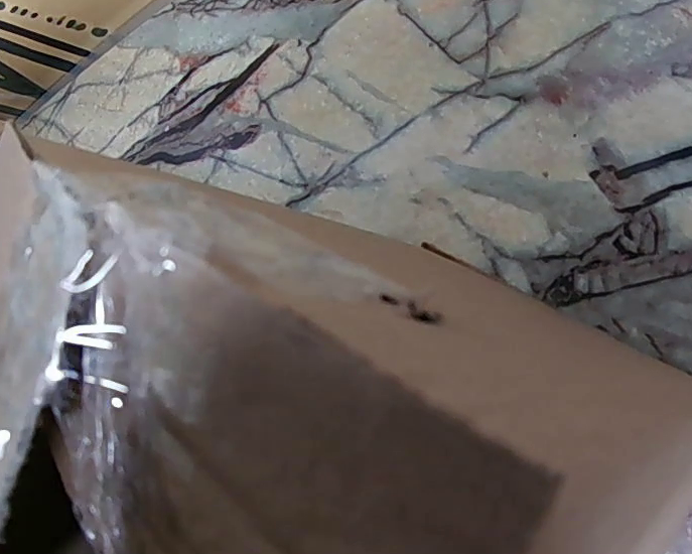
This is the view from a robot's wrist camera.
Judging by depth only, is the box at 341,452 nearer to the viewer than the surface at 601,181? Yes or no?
yes
